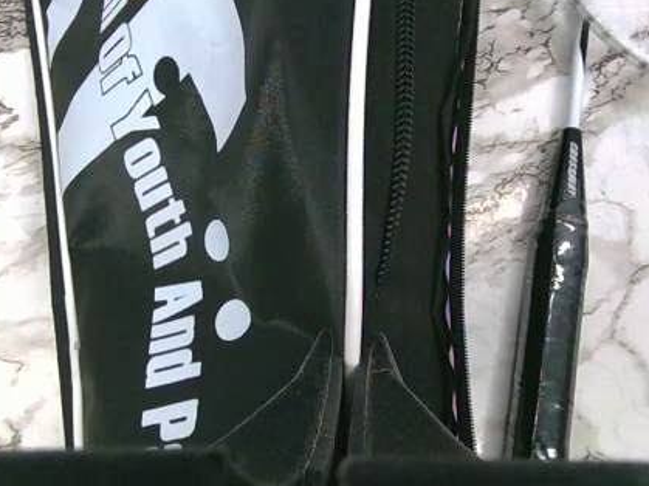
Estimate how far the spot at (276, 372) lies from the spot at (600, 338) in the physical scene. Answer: approx. 18.1 cm
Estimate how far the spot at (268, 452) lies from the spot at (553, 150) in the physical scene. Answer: approx. 25.3 cm
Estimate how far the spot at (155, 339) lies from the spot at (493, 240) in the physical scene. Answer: approx. 15.8 cm
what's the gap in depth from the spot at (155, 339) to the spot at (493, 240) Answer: approx. 7.8 cm
